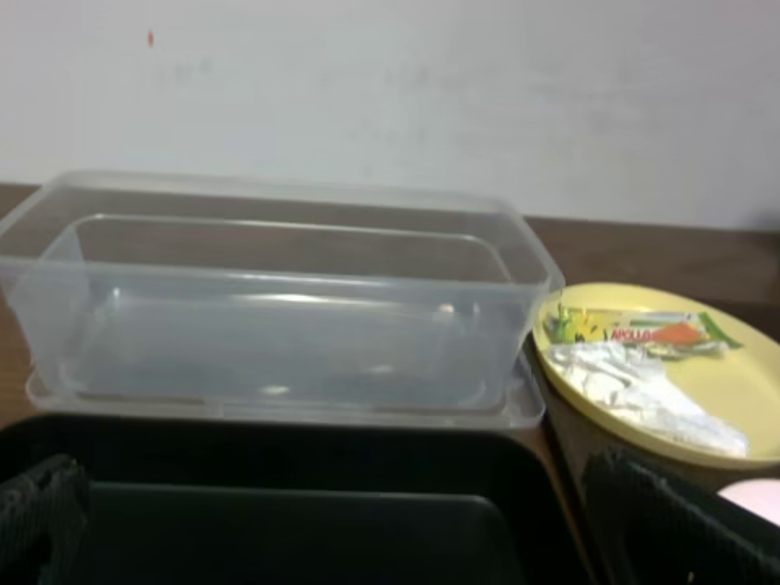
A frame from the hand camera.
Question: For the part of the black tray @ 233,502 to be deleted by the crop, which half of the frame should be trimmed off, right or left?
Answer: Left.

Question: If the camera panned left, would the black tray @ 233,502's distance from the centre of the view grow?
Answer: No.

